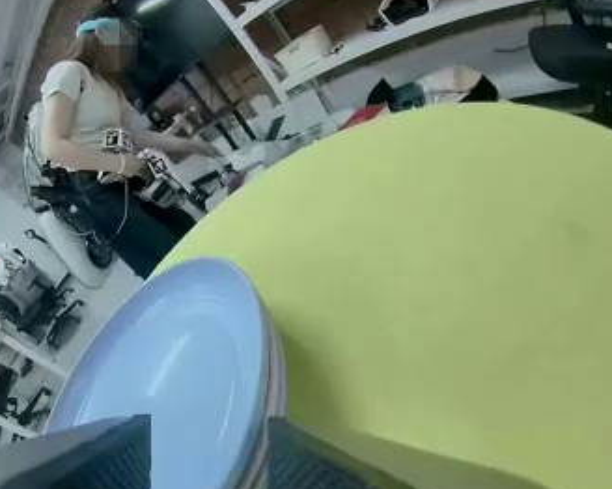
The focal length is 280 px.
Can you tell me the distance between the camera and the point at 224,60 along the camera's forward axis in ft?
6.67

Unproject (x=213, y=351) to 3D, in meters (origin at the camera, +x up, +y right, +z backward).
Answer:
(-0.084, -0.069, -0.202)

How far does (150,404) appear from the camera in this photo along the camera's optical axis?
19.4cm

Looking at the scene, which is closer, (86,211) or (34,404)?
(86,211)

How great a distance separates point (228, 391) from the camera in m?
0.17

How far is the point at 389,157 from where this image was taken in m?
0.30

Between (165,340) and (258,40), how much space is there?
2257 mm

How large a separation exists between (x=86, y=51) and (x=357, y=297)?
1.14 metres

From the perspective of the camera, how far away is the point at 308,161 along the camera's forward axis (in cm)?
37.8

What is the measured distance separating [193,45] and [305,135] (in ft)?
3.10

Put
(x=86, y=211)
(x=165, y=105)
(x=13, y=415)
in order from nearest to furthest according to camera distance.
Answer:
(x=86, y=211)
(x=13, y=415)
(x=165, y=105)

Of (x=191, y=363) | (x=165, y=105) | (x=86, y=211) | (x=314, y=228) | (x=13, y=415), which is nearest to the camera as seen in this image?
(x=191, y=363)

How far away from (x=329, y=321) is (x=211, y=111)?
2.33 meters

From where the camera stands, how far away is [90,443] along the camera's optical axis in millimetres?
57

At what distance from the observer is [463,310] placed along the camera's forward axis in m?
0.16

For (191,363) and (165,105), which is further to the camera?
(165,105)

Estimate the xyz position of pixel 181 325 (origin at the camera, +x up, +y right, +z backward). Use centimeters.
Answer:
(-7.3, -10.9, -22.9)

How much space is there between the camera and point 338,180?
313mm

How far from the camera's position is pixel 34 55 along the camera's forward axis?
1909 mm

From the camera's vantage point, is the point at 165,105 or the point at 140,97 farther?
the point at 165,105

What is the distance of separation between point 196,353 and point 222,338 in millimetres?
31

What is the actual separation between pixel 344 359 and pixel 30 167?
3.829 feet

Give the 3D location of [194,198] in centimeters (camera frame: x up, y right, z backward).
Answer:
(37.4, -84.0, -207.1)
